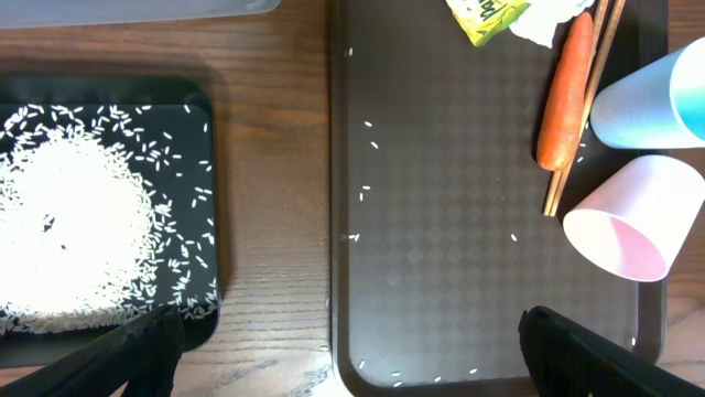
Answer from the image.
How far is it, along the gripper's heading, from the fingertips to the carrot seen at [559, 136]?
211 mm

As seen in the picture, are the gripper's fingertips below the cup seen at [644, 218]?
Yes

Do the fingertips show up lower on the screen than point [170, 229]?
Yes

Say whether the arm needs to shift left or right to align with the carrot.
Right

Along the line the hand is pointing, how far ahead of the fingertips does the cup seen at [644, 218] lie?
150 mm

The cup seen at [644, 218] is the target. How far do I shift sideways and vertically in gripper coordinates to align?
206 mm to the right / 51 mm down

